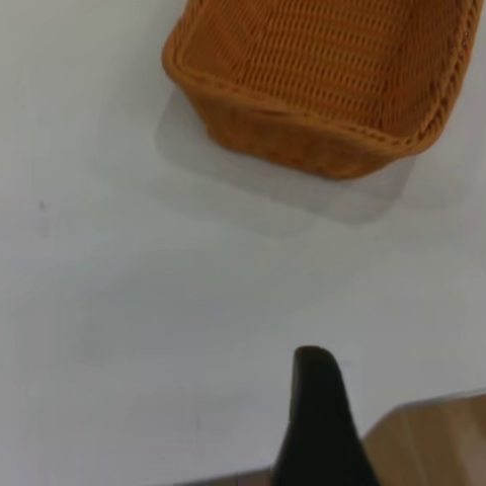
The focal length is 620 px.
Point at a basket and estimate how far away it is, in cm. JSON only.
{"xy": [327, 133], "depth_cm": 40.4}
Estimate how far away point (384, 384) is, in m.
0.43
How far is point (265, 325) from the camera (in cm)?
44.4
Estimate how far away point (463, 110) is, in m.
0.53
